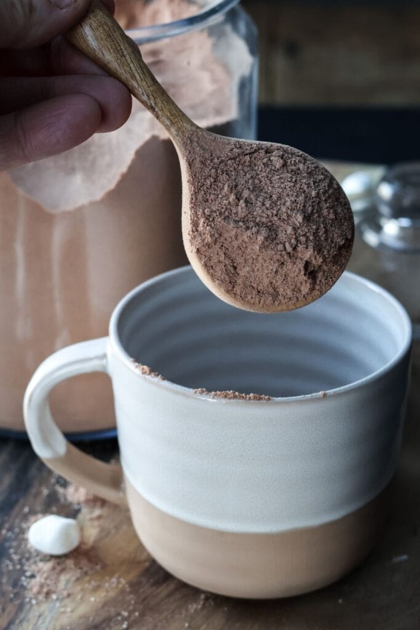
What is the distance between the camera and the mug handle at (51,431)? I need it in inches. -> 15.9
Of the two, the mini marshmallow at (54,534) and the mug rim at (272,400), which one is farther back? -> mini marshmallow
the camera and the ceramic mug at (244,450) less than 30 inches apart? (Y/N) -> Y
